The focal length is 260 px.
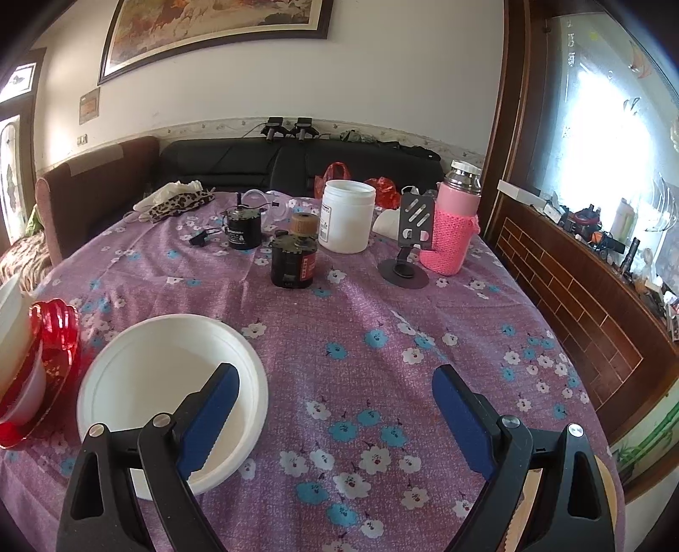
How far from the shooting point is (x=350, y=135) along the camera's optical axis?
4.540 feet

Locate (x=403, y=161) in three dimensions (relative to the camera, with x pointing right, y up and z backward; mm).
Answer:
(384, 744, -1303)

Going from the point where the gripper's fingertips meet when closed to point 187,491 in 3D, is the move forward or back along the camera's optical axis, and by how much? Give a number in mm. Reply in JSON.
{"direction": "back", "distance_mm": 87}

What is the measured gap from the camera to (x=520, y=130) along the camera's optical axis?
92.0cm

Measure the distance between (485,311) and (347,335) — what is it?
0.218 m

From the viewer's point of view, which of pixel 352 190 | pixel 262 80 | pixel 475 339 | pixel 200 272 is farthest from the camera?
pixel 262 80

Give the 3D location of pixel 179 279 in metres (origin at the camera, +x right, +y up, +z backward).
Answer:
(-0.213, 0.019, -0.312)

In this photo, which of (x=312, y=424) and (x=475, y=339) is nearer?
(x=312, y=424)

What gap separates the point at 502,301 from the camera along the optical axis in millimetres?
362

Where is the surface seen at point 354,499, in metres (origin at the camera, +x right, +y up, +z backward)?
(0.013, -0.147, -0.143)

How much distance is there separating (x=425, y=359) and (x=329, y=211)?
10.35 inches

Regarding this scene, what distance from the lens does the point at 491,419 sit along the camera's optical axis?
6.8 cm

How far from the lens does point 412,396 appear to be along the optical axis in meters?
0.223

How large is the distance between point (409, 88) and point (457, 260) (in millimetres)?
1514

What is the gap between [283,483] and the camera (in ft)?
0.482

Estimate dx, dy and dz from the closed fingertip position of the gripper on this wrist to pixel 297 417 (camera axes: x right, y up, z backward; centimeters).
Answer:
(-3.2, -6.4, -6.5)

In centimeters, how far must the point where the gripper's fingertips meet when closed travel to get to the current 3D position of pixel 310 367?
11.6

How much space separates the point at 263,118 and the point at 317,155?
504 millimetres

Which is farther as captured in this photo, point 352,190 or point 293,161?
point 293,161

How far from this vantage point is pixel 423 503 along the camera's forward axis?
140 millimetres

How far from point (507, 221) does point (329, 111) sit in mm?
1215

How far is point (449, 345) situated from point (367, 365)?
107 mm

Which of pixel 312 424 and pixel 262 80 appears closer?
pixel 312 424

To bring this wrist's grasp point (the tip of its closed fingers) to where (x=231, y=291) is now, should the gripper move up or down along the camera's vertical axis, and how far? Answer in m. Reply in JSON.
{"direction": "up", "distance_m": 0.039}

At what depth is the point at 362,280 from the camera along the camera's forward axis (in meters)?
0.361

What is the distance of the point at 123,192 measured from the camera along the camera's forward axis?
109.9 centimetres

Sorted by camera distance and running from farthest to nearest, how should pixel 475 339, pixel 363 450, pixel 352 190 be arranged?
pixel 352 190, pixel 475 339, pixel 363 450
